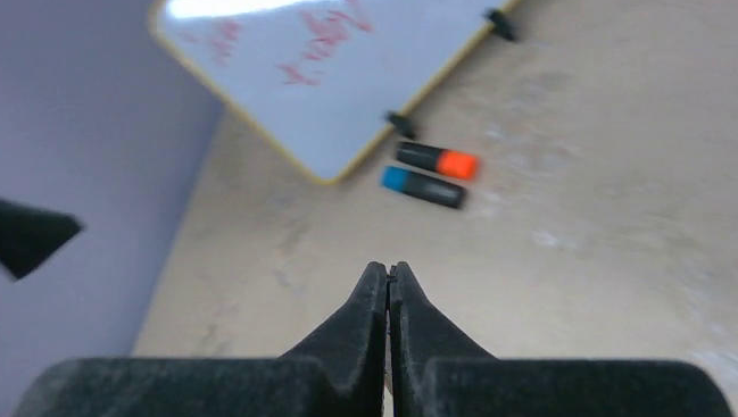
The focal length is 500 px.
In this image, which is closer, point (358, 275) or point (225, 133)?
point (358, 275)

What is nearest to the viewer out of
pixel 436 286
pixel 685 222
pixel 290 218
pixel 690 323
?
pixel 690 323

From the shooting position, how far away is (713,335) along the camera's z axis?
1.084 ft

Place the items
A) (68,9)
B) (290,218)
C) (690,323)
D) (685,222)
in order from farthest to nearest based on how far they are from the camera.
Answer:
(68,9)
(290,218)
(685,222)
(690,323)

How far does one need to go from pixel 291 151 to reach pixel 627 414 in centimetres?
57.8

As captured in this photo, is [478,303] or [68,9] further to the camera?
[68,9]

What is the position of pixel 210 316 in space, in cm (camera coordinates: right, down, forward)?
(-22.0, 15.1, 69.7)

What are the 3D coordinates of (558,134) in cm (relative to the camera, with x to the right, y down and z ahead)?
(18.0, -7.0, 46.0)

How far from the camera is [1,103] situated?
680 millimetres

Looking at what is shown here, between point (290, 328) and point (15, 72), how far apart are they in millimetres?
513

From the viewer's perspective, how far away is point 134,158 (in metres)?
0.809

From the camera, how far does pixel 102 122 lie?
0.770 metres

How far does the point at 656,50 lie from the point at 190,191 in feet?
2.412

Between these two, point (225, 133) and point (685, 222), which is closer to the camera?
point (685, 222)

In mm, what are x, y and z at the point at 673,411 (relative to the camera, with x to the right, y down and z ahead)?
(20, 13, 31)

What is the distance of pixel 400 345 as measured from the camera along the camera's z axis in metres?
0.084

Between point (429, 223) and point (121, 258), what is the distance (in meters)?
0.546

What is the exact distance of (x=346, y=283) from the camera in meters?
0.566

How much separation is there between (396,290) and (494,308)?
1.145 ft

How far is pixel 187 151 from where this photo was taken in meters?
0.870

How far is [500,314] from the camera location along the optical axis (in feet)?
1.425

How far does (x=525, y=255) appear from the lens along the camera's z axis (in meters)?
0.439

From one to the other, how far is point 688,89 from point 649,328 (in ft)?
0.667
